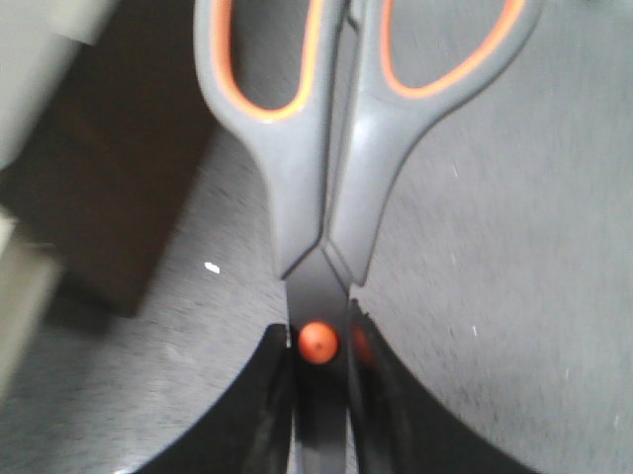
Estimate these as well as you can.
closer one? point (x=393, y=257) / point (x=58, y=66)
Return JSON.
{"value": "point (x=58, y=66)"}
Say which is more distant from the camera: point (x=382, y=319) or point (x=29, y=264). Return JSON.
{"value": "point (x=382, y=319)"}
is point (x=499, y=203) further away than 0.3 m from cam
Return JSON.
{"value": true}
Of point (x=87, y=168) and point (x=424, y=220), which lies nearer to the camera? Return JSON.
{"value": "point (x=87, y=168)"}
